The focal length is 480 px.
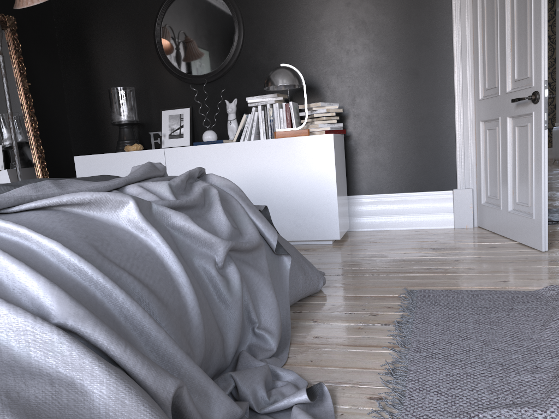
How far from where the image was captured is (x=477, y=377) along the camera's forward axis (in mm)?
1571

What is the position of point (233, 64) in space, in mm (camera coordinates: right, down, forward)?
(-432, -1452, 4530)

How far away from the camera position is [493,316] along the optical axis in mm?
2085

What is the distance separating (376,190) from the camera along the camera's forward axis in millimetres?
4377

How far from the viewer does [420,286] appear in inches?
103

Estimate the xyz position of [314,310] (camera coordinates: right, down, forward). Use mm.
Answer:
(170, 446, 2372)

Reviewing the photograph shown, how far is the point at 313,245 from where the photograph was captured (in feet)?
13.0

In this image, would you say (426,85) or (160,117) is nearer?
(426,85)

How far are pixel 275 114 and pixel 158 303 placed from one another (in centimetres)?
307

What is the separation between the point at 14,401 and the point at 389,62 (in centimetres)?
398

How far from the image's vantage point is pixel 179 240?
173cm

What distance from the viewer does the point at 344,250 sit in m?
3.66

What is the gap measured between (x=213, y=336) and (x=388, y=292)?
1.25 m

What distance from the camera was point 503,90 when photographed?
3.50 meters

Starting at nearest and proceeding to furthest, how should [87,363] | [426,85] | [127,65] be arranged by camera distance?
[87,363] < [426,85] < [127,65]

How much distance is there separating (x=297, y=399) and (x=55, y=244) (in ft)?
2.59

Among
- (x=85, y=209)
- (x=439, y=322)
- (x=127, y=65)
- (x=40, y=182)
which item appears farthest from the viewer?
(x=127, y=65)

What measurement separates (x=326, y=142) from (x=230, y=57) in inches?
55.8

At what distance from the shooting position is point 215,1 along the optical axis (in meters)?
4.48

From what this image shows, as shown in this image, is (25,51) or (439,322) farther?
(25,51)

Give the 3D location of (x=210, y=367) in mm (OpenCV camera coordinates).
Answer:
(-224, 486, 1580)

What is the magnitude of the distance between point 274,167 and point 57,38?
2.91 meters

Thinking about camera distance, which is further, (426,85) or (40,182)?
(426,85)
